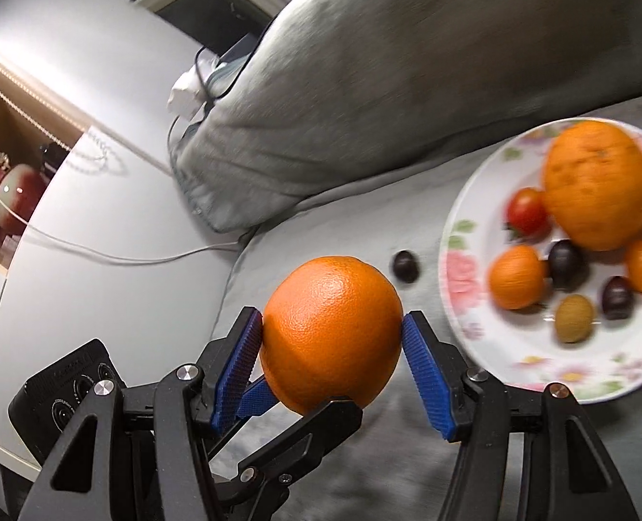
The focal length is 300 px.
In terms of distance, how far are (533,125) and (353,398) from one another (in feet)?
0.808

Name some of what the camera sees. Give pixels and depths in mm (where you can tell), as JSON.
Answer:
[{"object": "red vase", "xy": [13, 198]}, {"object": "wooden niche", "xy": [4, 147]}, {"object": "thin white cable", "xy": [133, 260]}, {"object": "white rounded wall", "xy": [85, 235], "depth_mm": 375}]

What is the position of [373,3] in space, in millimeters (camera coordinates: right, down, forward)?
(34, -172, 142)

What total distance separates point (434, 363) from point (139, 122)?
0.583 m

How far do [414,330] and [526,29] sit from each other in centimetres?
20.6

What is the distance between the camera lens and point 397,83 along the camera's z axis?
196 mm

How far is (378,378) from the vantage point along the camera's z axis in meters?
0.111

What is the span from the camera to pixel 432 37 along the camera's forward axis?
15.1cm

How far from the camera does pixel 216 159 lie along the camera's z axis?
1.298 ft

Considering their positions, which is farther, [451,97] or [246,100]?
[246,100]

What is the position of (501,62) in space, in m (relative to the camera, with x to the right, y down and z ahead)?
(0.129, -0.139, 0.147)

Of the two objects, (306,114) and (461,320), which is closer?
(461,320)

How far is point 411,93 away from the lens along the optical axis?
200 mm

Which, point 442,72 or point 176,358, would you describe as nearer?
point 442,72

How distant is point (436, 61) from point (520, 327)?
0.614 feet

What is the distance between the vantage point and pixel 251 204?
0.454 meters

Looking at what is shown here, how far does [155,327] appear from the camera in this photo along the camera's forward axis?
0.442 m

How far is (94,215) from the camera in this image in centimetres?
38.7
